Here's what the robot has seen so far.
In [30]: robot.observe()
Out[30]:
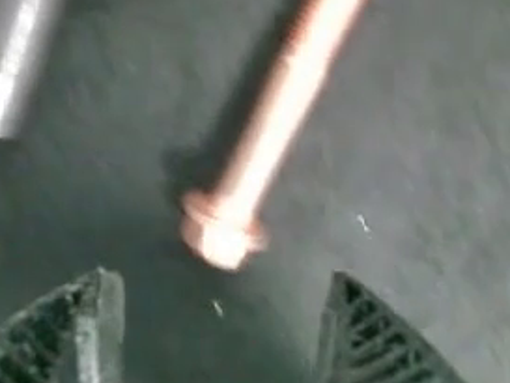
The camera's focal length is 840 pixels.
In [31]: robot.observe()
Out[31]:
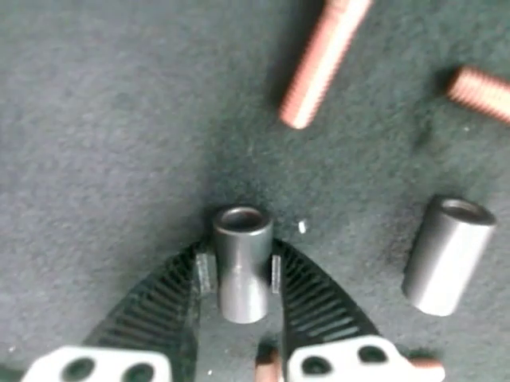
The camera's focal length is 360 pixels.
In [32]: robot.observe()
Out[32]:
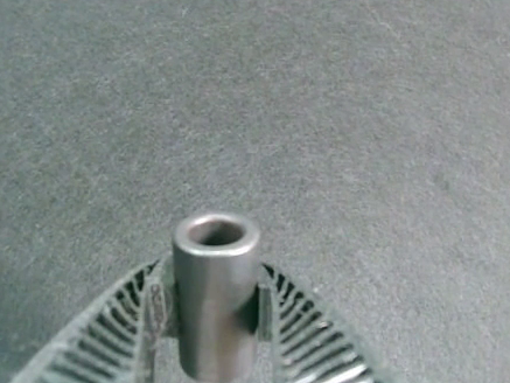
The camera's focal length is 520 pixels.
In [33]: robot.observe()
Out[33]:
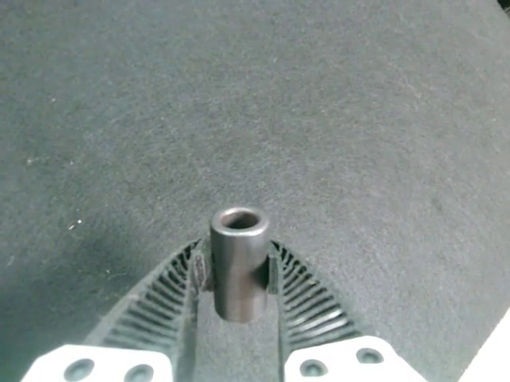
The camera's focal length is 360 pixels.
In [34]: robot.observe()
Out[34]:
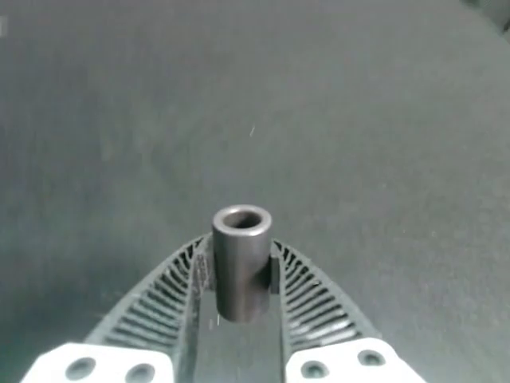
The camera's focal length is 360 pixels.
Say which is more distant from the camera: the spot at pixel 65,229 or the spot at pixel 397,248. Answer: the spot at pixel 397,248
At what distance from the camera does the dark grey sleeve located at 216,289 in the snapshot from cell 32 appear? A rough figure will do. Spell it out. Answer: twelve centimetres
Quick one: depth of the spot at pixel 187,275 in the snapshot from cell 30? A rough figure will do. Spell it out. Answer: twenty centimetres
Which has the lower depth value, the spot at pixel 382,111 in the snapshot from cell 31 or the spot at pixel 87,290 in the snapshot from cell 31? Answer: the spot at pixel 382,111 in the snapshot from cell 31
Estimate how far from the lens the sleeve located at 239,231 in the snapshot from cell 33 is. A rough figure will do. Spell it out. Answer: eleven centimetres
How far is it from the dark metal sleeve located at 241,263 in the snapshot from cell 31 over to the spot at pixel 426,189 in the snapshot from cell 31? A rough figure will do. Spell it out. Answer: six centimetres
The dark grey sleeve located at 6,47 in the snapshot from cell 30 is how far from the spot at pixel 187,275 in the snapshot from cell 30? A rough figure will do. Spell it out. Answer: seven centimetres
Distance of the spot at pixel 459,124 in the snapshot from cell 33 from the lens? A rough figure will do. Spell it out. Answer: twenty-six centimetres
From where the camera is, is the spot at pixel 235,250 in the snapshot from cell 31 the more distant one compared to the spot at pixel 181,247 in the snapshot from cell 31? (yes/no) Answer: no
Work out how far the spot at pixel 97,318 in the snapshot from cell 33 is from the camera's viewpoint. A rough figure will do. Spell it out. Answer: fifteen centimetres
